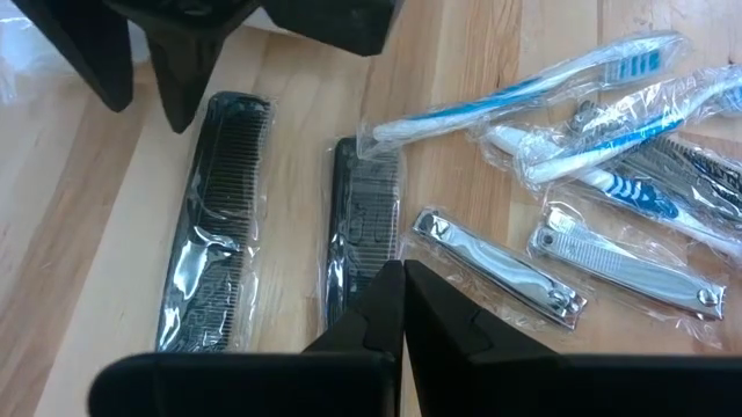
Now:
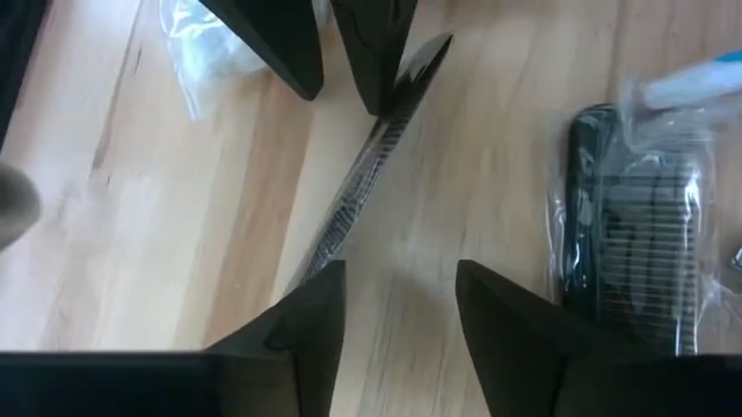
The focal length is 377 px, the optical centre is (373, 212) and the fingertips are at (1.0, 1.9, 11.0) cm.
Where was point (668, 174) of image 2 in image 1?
[387, 178]
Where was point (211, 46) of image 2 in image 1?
[41, 42]
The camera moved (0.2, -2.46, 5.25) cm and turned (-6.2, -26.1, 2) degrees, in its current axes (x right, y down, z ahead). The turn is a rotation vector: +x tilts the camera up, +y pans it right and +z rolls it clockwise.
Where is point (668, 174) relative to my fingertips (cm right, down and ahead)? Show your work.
Match in image 1: (387, 178)
Lens distortion: small
With the camera's turn undone = (387, 178) rotated by (6.2, 26.1, -2) degrees = (575, 124)
Disparity in x = 575 - 668 = -93 px
Pixels from centre = 575 - 373 = 202 px
Depth = (focal length × move right - pixels from centre × move ahead) / disparity = (377 × 0.2 - 202 × 5.25) / (-93) = (75.4 - 1060.5) / (-93) = -985.1 / (-93) = 10.6 cm
Right of the camera = (x - centre x) × depth / focal length = (668 - 373) × 10.6 / 377 = 8.3 cm
Down from the camera = (y - centre y) × depth / focal length = (174 - 212) × 10.6 / 377 = -1.1 cm
From the fingertips = (right, down, depth) - fingertips = (8.3, -1.1, 10.6) - (1.0, 1.9, 11.0) = (7.3, -3.0, -0.4) cm
Is that point where the fingertips would close? no
